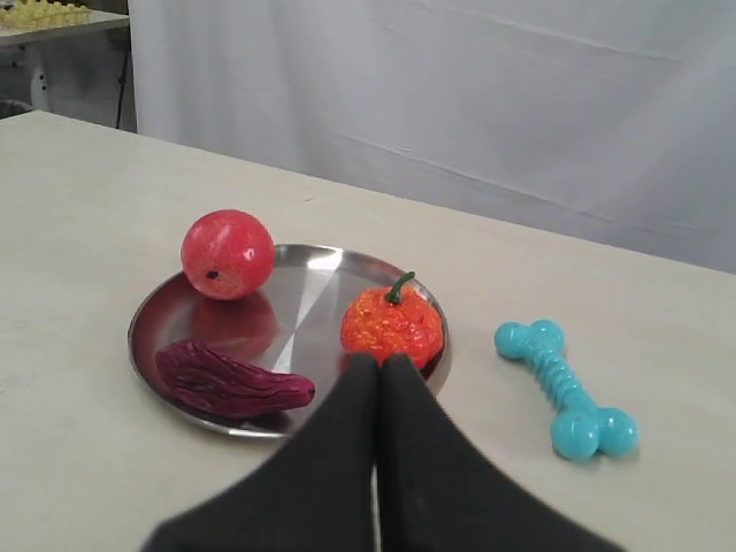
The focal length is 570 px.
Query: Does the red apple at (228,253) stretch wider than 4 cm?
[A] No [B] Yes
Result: [B]
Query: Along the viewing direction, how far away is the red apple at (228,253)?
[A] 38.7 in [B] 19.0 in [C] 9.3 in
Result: [B]
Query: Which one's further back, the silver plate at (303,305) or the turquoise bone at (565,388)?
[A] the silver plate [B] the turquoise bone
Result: [A]
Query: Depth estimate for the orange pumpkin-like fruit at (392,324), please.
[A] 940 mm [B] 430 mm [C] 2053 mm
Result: [B]
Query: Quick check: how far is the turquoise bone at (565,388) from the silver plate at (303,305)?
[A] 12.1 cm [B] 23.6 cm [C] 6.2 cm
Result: [B]
